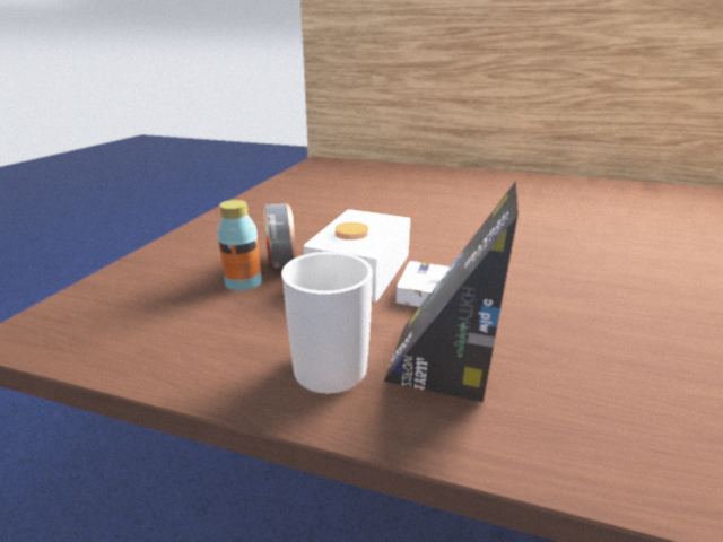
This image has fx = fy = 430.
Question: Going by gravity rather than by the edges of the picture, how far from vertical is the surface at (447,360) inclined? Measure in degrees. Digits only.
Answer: 0

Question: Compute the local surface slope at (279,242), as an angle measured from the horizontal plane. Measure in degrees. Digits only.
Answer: 78

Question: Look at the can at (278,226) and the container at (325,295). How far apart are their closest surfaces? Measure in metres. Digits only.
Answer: 0.151

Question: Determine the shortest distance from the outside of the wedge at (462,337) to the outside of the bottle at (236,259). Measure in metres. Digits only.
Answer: 0.197

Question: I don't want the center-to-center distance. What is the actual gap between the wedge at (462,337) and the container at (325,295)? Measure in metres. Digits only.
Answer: 0.018

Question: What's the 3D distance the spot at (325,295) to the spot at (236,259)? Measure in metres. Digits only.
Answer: 0.224

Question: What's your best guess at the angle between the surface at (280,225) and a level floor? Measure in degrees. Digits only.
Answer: 49

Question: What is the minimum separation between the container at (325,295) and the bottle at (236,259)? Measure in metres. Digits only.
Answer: 0.147

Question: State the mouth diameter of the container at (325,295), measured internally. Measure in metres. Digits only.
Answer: 0.069

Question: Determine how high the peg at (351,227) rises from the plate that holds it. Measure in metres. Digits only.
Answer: 0.009

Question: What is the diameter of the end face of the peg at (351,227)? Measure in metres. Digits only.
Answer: 0.045

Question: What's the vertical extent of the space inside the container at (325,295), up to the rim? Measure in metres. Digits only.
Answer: 0.098

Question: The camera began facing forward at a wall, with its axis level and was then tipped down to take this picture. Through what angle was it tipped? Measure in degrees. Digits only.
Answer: 27

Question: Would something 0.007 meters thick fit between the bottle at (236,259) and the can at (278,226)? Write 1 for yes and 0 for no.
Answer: 1

